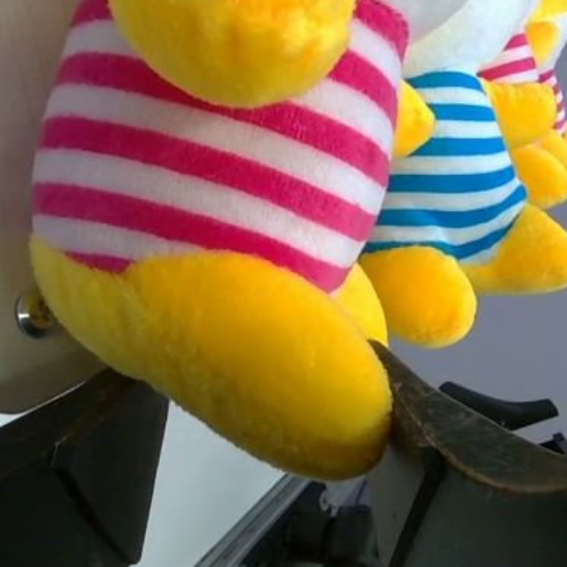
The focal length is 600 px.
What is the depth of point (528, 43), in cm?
32.6
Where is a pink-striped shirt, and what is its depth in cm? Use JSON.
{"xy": [146, 169], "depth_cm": 9.7}
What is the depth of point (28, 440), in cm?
8.2
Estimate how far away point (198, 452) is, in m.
0.681
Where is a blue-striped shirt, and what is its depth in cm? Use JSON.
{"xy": [456, 195], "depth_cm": 20.1}
